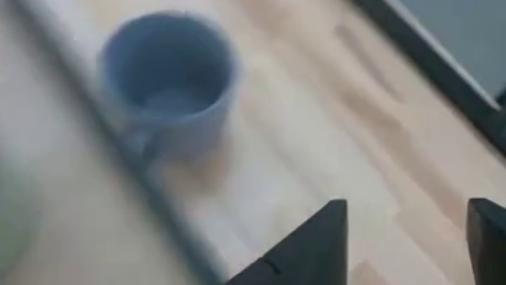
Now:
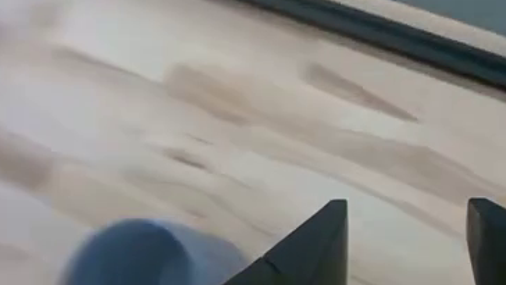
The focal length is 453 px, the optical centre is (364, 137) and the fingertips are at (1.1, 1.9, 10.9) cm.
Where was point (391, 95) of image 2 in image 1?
[389, 75]
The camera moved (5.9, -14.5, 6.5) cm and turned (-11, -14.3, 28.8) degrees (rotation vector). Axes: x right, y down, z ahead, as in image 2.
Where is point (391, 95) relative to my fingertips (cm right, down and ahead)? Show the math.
In image 1: (389, 75)
Lens distortion: small
With the camera's turn undone = (389, 75) rotated by (11, 14.3, -28.8) degrees = (446, -52)
Disparity in y = -52 − 95 = -147 px
Pixels from centre = -52 − 137 = -189 px
Depth = (focal length × move down − pixels from centre × move ahead) ÷ disparity = (453 × (-14.5) − (-189) × 6.5) ÷ (-147) = (-6568.5 − (-1228.5)) ÷ (-147) = -5340 ÷ (-147) = 36.3 cm
Right of the camera = (x − centre x) × depth ÷ focal length = (391 − 364) × 36.3 ÷ 453 = 2.2 cm
Down from the camera = (y − centre y) × depth ÷ focal length = (95 − 137) × 36.3 ÷ 453 = -3.4 cm
Offset = (right, down, depth) − fingertips = (2.2, -3.4, 36.3) − (1.1, 1.9, 10.9) = (1.1, -5.3, 25.4) cm
Would closing now pinch that exact spot? no
